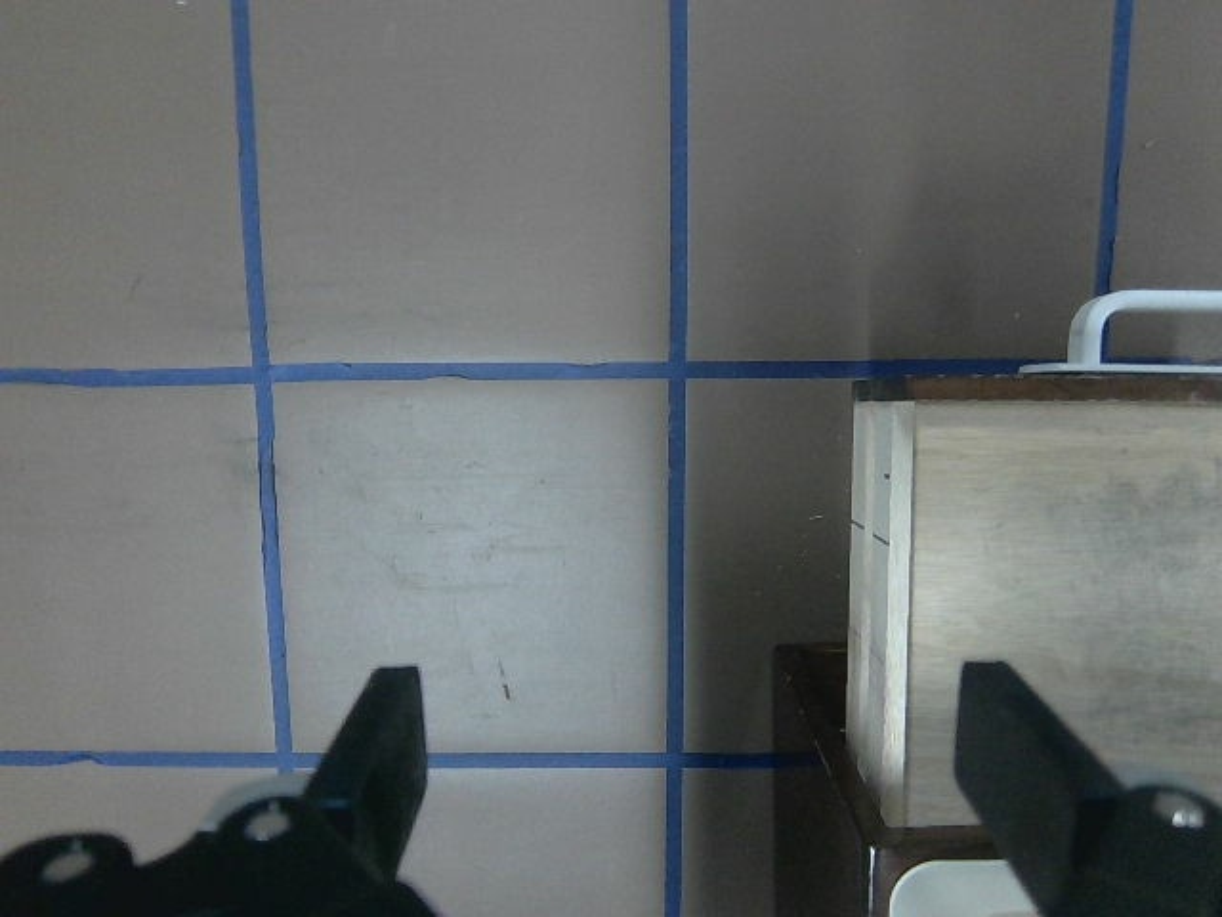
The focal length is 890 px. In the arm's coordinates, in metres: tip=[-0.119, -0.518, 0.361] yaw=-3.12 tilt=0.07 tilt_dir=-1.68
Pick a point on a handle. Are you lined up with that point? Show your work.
Handle: at (1089, 325)
Spot straight below the gripper: (655, 441)
Gap right in the picture ≈ 0.171 m
Gap up in the picture ≈ 0.060 m
Picture right, in the arm's axes = (cos(yaw), sin(yaw)) = (cos(-3.12), sin(-3.12)) = (-1.000, -0.022)
Picture up, in the arm's axes = (-sin(yaw), cos(yaw)) = (0.022, -1.000)
Move = gap right × picture right + gap up × picture up = 0.171 × (-1.000, -0.022) + 0.060 × (0.022, -1.000) = (-0.170, -0.064) m
New position = tip + move = (-0.119, -0.518) + (-0.170, -0.064) = (-0.289, -0.582) m
Length of the move = √((-0.170)² + (-0.064)²) = 0.182 m
Lined up (within 0.02 m)? 0.182 ≥ 0.02, so no
